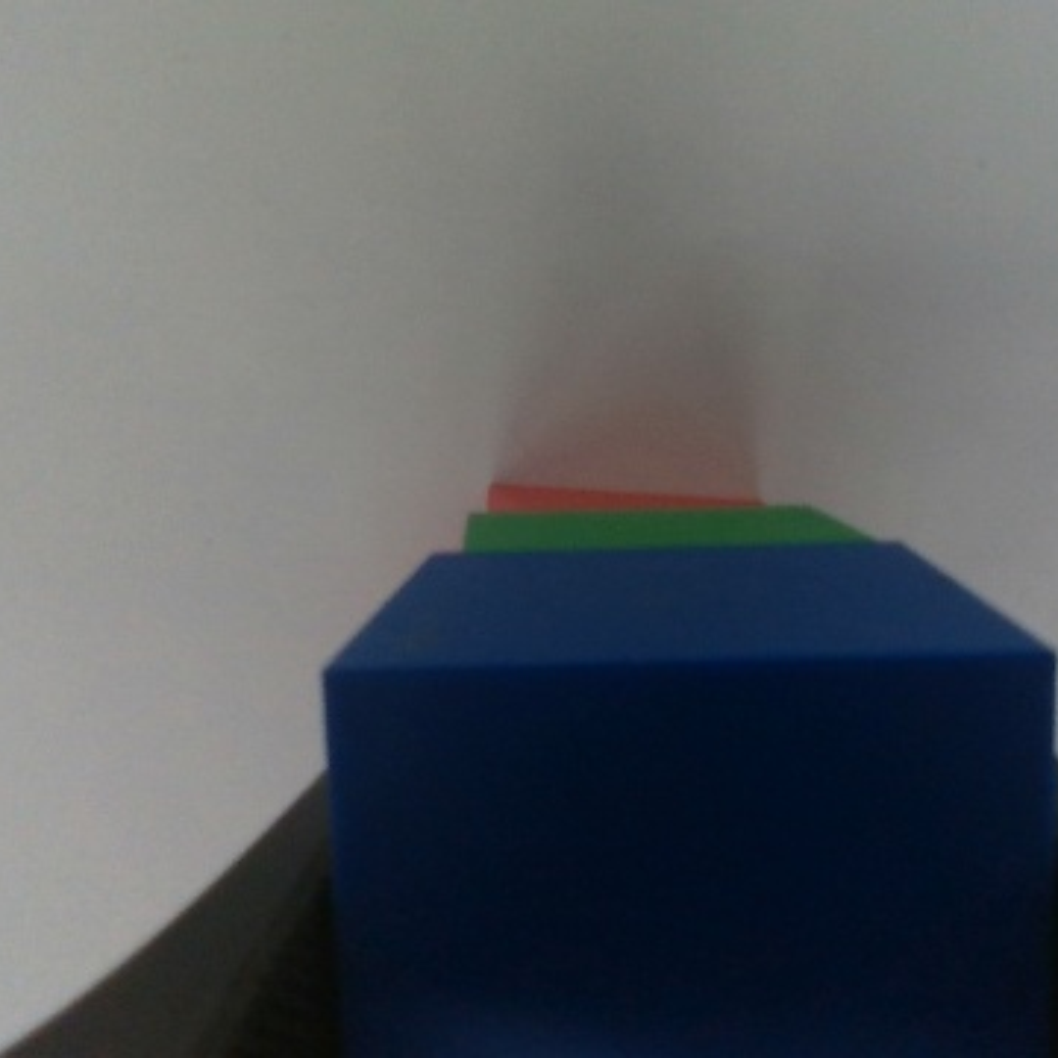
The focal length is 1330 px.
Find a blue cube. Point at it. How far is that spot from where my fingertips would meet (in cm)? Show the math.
Where the fingertips would meet: pixel (682, 855), depth ≈ 11.9 cm
Blue cube: pixel (695, 794), depth ≈ 9.7 cm
Ahead = object depth − fingertip depth = 9.7 − 11.9 = -2.2 cm
Right of the fingertips ≈ 0.0 cm
Down from the fingertips ≈ -1.0 cm
Straight-line distance = √(ahead² + right² + down²) = √((-2.2)² + 0.0² + (-1.0)²) = 2.4 cm
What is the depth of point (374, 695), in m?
0.094
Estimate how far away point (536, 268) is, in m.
0.233
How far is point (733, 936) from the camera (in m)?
0.098
